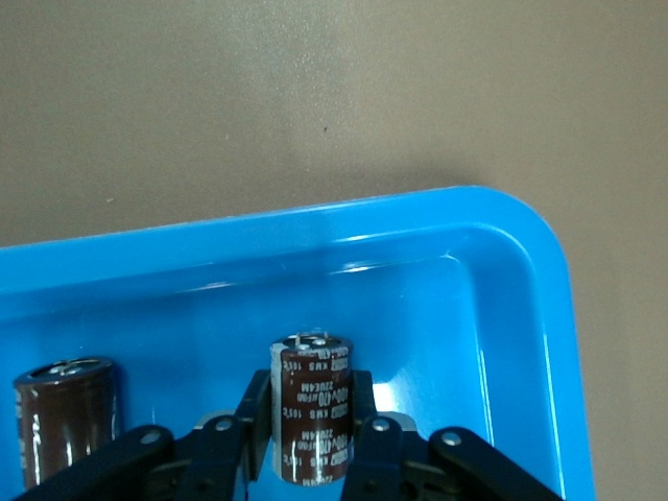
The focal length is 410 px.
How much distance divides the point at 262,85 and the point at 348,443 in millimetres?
139

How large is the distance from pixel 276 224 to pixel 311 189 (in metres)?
0.039

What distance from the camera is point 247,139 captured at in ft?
0.531

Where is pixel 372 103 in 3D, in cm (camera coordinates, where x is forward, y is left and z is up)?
(16.5, -1.4, 6.2)

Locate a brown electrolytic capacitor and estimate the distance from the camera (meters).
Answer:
[311, 402], 0.133 meters

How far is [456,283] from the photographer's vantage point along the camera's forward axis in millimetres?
168

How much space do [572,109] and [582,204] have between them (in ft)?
0.135

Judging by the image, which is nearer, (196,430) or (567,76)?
(196,430)

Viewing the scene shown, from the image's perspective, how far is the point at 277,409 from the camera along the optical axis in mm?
138

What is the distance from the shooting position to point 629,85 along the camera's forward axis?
0.174m

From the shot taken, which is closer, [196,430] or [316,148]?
[196,430]

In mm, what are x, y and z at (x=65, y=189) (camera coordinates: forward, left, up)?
(157, 106, 26)

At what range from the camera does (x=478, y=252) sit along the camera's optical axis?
6.05 inches

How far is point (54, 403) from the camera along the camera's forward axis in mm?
132

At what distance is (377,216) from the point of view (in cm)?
13.3

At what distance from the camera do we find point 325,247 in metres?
0.134

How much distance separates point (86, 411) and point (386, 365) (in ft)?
0.363
